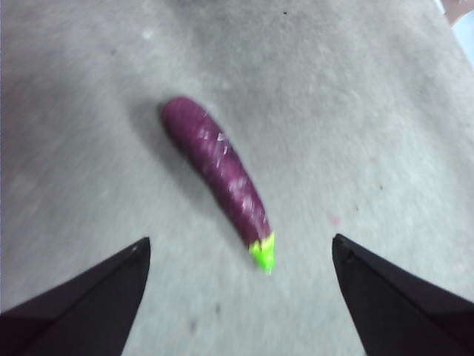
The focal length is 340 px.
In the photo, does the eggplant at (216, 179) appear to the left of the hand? Yes
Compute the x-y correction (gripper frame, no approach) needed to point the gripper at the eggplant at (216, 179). Left by 2.2 cm / down by 2.8 cm
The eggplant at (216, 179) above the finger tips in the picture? Yes
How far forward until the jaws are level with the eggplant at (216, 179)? 15.0 cm
